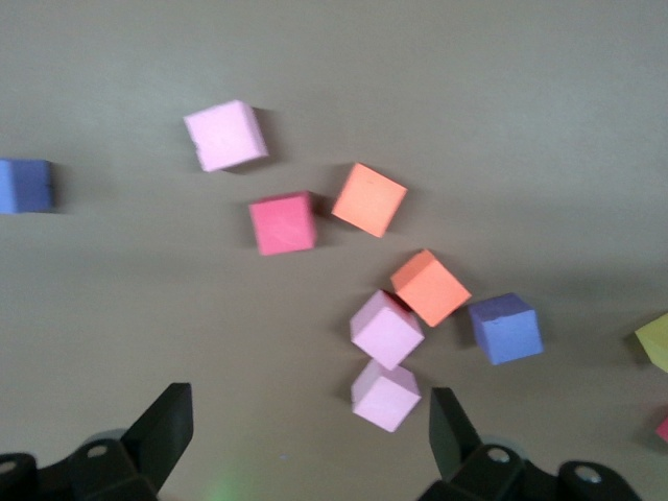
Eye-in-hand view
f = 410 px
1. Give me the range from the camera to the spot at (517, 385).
56 cm.
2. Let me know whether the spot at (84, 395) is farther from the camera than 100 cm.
No.
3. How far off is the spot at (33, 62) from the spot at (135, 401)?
46 cm.
